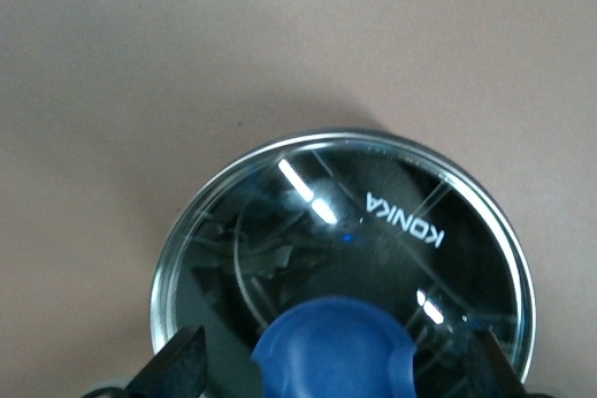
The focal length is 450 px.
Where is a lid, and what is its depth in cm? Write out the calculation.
Pixel: (360, 215)
Opposite edges: (153, 293), (532, 293)
Apparent size = 532 - 153 = 379 px
Physical size ≈ 16.1 cm
Depth = focal length * physical size / apparent size = 450 * 16.1 / 379 = 19.1 cm
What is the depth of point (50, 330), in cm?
29.1
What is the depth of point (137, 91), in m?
0.27
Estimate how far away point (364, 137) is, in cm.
18.3
